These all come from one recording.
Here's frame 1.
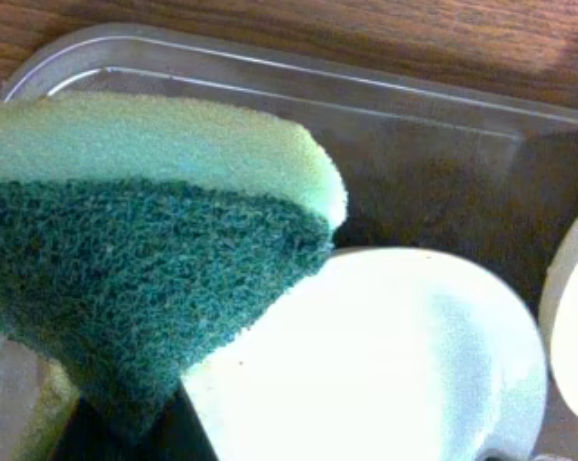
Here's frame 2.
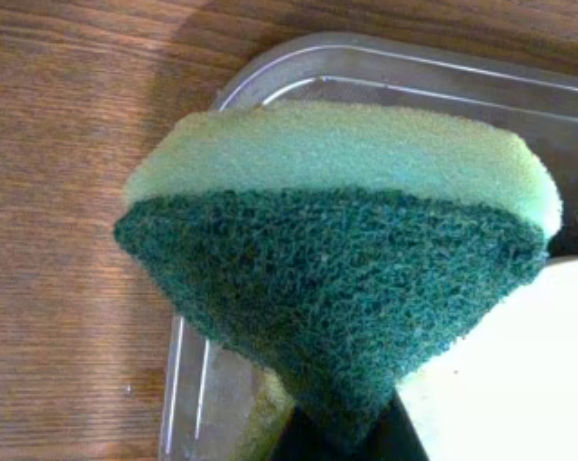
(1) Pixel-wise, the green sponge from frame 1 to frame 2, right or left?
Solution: right
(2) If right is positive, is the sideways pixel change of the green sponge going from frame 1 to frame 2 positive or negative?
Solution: positive
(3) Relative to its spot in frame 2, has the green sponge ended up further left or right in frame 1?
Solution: left
